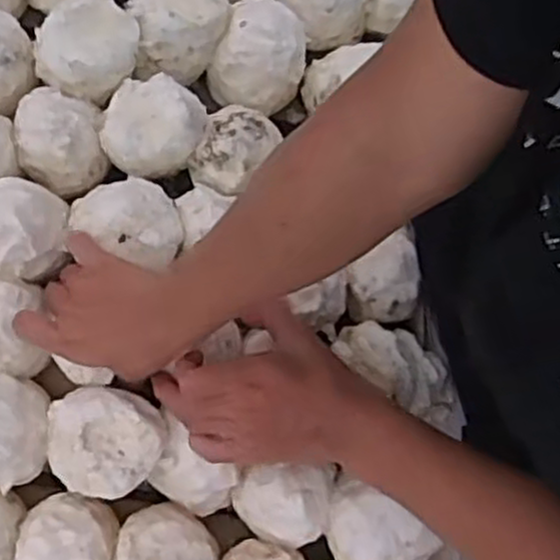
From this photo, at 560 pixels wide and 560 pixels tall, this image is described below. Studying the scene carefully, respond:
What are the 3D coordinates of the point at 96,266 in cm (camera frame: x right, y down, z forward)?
(-14.6, -1.0, 60.7)

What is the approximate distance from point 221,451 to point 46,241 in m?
0.218

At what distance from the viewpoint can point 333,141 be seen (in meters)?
0.386

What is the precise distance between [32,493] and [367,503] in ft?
0.906

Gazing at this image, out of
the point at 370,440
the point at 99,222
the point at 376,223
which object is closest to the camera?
the point at 376,223

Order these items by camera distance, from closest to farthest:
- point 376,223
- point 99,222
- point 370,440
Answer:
point 376,223 < point 370,440 < point 99,222

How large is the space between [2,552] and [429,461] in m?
0.328

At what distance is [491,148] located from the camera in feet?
1.235

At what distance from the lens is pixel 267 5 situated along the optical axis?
667 mm

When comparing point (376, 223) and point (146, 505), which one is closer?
point (376, 223)

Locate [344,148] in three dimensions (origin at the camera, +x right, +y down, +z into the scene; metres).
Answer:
(0.031, -0.065, 0.388)

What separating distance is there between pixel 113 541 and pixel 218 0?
45.6 centimetres

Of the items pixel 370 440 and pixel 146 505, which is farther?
pixel 146 505

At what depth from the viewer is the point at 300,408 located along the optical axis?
22.27 inches

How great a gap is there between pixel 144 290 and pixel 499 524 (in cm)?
27.0

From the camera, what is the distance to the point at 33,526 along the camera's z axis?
1.973ft

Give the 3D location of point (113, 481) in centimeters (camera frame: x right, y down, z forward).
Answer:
(-12.6, 15.1, 59.2)

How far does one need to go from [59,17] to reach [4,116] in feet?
0.337

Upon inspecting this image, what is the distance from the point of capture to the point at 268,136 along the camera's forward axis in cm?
64.5

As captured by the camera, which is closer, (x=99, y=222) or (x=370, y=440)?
(x=370, y=440)

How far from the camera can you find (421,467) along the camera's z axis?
52.6 cm

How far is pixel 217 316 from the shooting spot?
0.521 metres

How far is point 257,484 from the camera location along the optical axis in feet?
2.038
